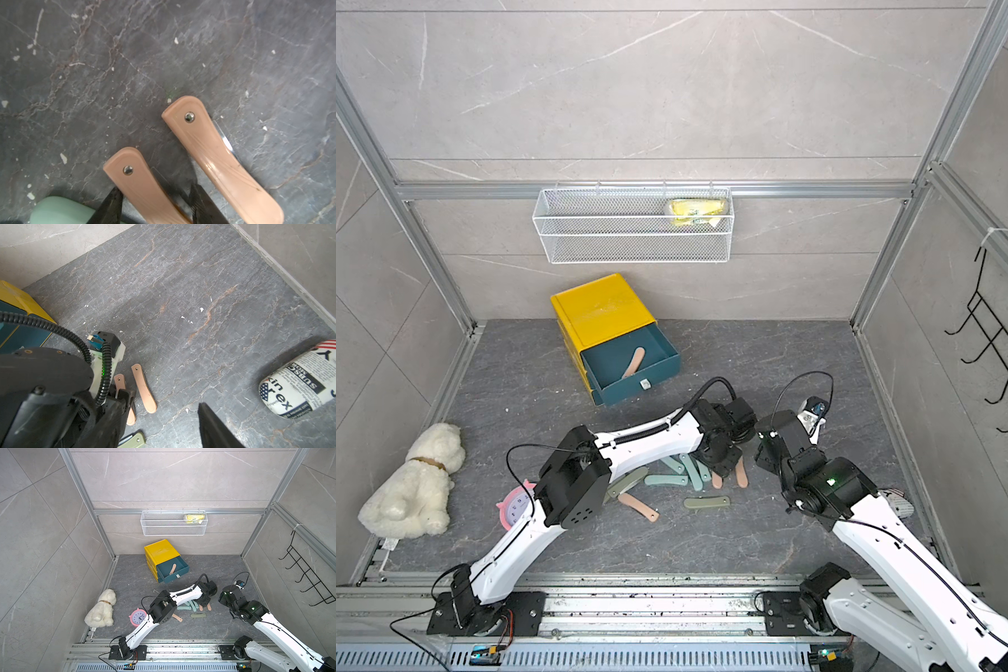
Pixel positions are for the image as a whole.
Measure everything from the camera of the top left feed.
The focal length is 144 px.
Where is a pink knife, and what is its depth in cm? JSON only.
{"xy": [142, 192], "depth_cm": 8.2}
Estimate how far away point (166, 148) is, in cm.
8.7
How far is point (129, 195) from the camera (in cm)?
8.2
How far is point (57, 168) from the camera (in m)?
0.090
